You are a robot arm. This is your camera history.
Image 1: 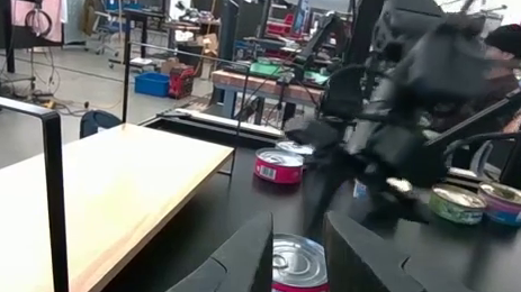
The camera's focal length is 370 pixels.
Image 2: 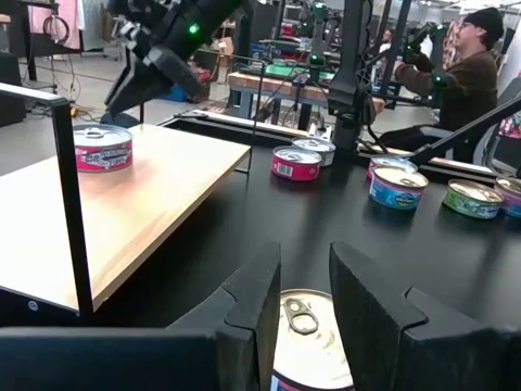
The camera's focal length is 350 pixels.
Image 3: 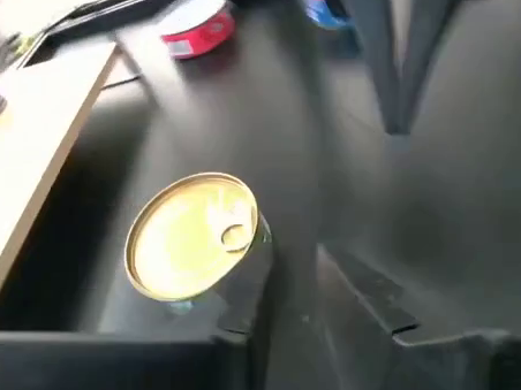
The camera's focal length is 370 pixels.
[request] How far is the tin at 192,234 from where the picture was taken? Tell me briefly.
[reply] I'd estimate 21.6 cm.
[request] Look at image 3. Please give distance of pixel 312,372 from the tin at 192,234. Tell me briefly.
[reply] 9.7 cm
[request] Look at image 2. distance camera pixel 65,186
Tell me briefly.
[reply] Close to 19.1 cm.
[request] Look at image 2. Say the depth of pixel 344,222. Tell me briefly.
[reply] Pixel 344,222 sits about 47.8 cm away.
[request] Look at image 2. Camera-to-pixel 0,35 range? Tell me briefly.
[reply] 347.4 cm or so.
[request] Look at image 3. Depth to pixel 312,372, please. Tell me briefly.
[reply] Approximately 18.1 cm.
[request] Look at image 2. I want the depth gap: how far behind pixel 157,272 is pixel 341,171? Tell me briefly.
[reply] Roughly 33.3 cm farther from the camera.
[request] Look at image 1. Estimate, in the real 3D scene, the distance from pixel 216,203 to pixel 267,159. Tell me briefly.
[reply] About 15.3 cm, straight-line.
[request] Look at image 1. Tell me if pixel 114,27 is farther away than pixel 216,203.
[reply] yep
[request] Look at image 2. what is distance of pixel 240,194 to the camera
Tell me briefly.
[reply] 52.0 cm from the camera.
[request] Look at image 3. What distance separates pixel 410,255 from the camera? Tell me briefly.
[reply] That's 20.1 cm.
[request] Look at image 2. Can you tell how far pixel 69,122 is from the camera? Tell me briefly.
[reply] Somewhere near 18.2 cm.
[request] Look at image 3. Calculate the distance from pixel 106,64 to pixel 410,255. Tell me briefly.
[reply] Around 34.7 cm.
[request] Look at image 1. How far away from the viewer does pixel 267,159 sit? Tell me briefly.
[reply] About 62.7 cm.
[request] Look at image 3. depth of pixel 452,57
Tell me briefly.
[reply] 28.6 cm from the camera.
